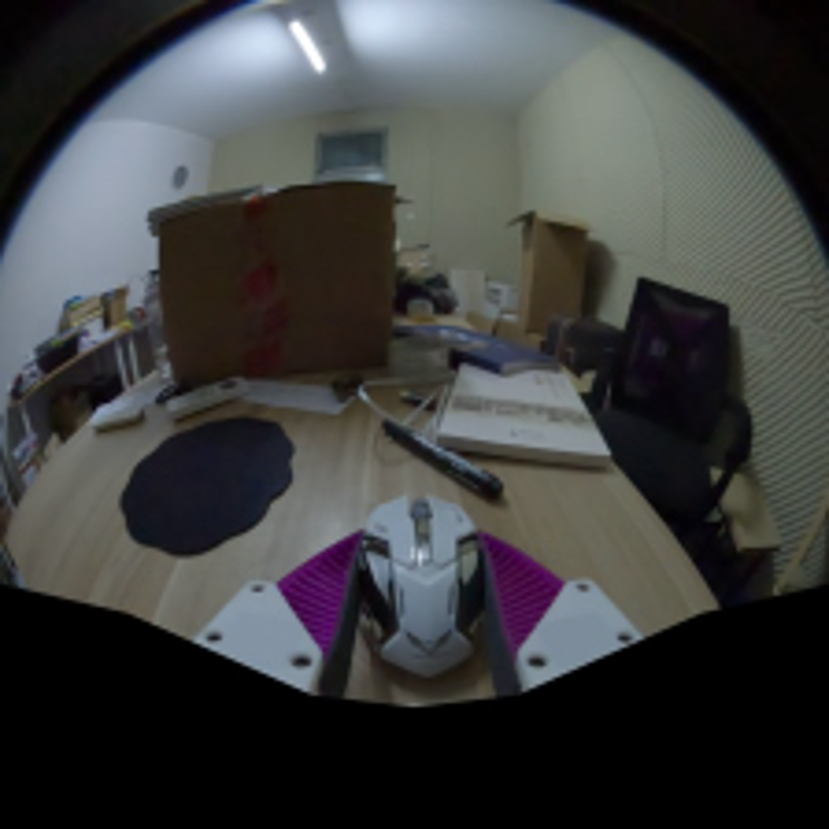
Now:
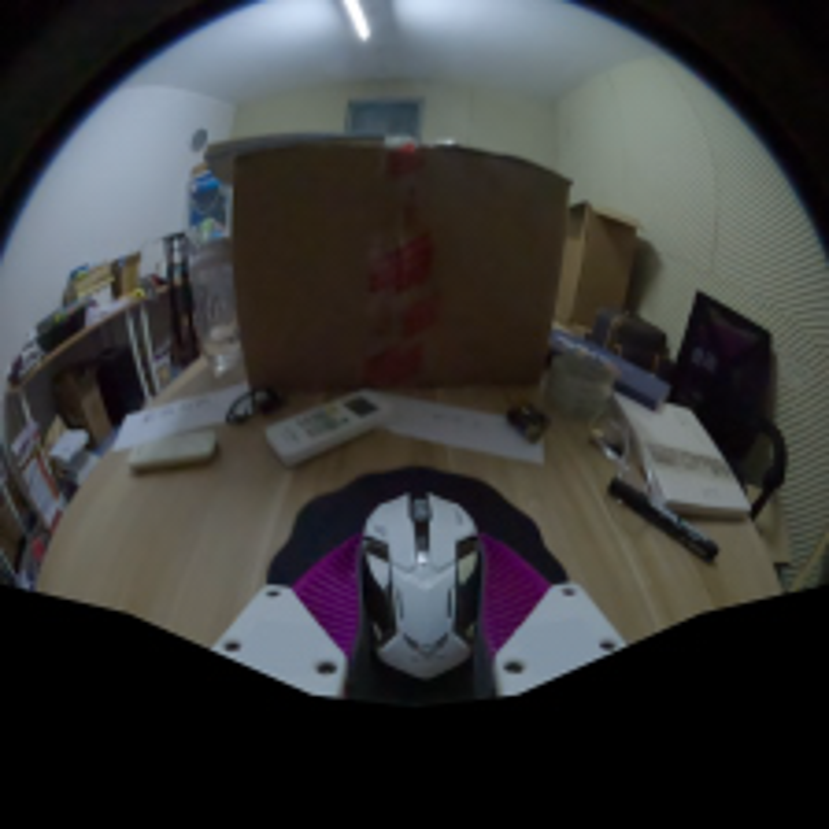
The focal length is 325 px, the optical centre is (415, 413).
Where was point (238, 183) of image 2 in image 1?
[162, 241]
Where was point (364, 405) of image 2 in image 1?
[230, 384]
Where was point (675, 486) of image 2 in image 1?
[466, 426]
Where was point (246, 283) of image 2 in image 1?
[168, 308]
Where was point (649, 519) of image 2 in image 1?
[414, 453]
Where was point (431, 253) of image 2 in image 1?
[276, 271]
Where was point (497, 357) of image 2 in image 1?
[342, 344]
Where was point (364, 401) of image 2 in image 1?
[232, 382]
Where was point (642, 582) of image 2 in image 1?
[365, 498]
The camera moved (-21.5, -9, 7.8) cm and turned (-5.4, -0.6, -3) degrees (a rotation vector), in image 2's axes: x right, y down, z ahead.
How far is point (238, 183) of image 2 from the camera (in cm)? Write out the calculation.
Match in image 1: (162, 241)
Lens distortion: too large to triangulate
Depth by eye ≈ 25.1 cm
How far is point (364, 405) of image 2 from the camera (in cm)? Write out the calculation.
Match in image 1: (230, 384)
Lens distortion: too large to triangulate
Depth by eye ≈ 35.4 cm
